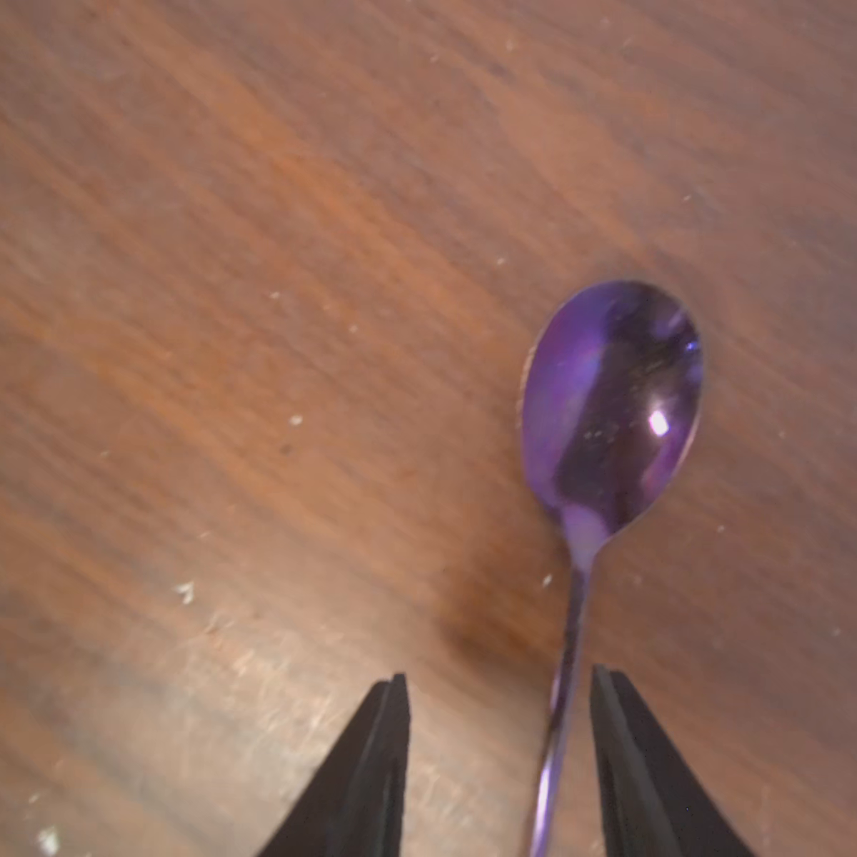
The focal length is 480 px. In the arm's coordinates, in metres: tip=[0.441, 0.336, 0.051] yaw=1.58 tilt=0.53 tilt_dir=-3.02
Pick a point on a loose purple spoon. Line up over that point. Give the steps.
Loose purple spoon: at (611, 401)
Spot straight below the gripper: (478, 660)
Offset right in the image ≈ 0.029 m
Offset up in the image ≈ 0.057 m
Image right, in the arm's axes = (cos(yaw), sin(yaw)) = (cos(1.58), sin(1.58)) = (-0.009, 1.000)
Image up, in the arm's axes = (-sin(yaw), cos(yaw)) = (-1.000, -0.009)
Move = offset right * image right + offset up * image up = 0.029 * (-0.009, 1.000) + 0.057 * (-1.000, -0.009) = (-0.057, 0.028) m
Target = tip + move = (0.441, 0.336) + (-0.057, 0.028) = (0.384, 0.364) m
Length of the move = sqrt((-0.057)^2 + 0.028^2) = 0.064 m
Lined up already (within 0.02 m)? 0.064 >= 0.02, so no
